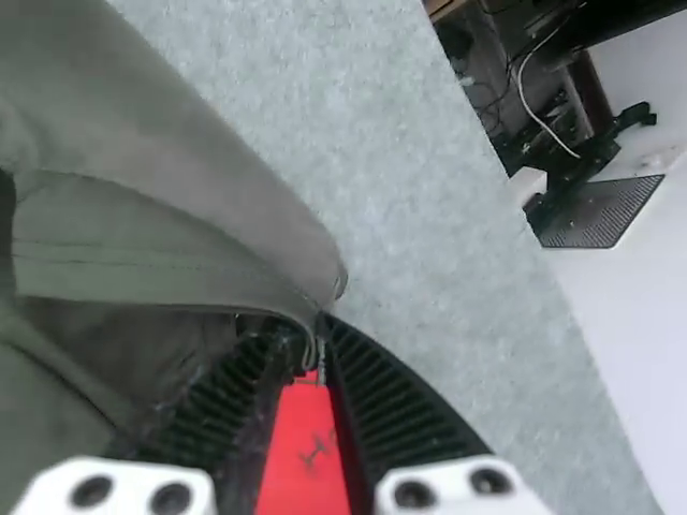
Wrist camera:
Query: Need depth of point x=421, y=40 from the camera. In centimetres, please. Number only.
Result: 34.8
Query: How far is point x=555, y=296 from me, looking through this camera in centimetres? Number only.
Result: 41.2
Query: the depth at point x=254, y=27 in centimetres? Number only.
Result: 29.1
Query: How far back from the lens is point x=432, y=192 in centimetres? Number only.
Result: 35.3
